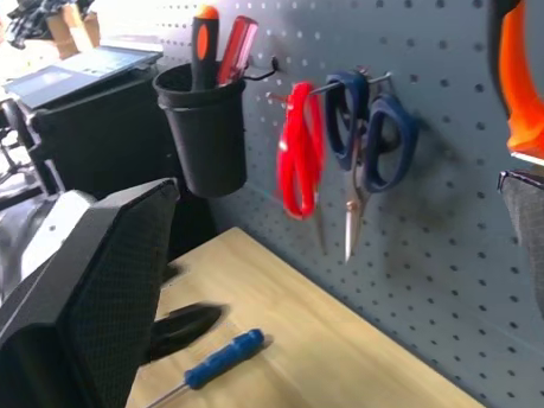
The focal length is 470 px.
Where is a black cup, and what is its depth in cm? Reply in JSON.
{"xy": [205, 119], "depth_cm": 41.1}
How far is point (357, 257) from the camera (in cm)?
46.1
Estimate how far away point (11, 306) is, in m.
0.063
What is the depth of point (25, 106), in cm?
79.5
